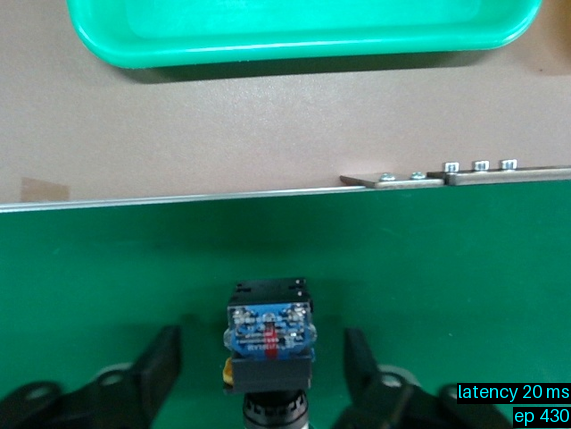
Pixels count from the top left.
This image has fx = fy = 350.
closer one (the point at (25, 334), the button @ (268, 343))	The button @ (268, 343)
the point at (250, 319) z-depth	0.125 m
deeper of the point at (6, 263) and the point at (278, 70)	The point at (278, 70)
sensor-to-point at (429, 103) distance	0.217 m
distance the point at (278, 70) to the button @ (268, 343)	0.160 m
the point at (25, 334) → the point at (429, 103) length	0.252 m
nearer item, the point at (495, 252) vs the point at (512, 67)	The point at (495, 252)
